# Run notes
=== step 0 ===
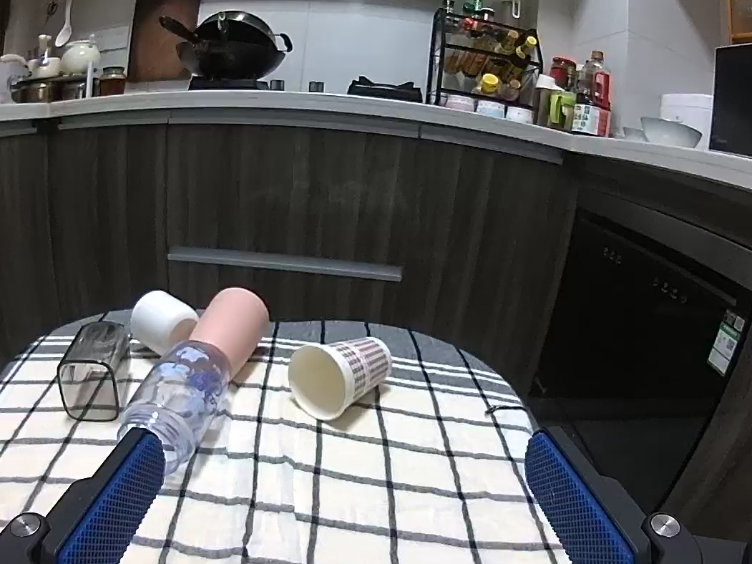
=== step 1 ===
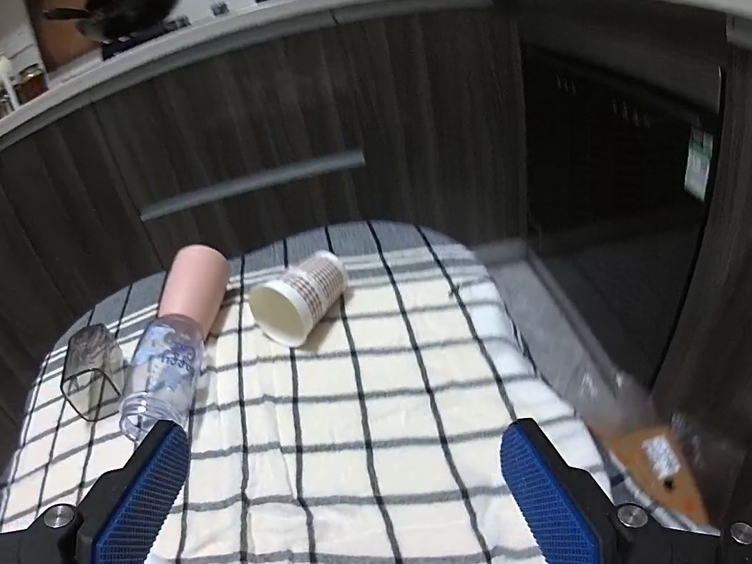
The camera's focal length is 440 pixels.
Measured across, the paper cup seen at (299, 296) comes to 6.2 centimetres.
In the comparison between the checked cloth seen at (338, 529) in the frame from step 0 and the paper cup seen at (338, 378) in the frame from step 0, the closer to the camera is the checked cloth.
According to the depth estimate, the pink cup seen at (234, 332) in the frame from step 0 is 43.8 centimetres from the camera.
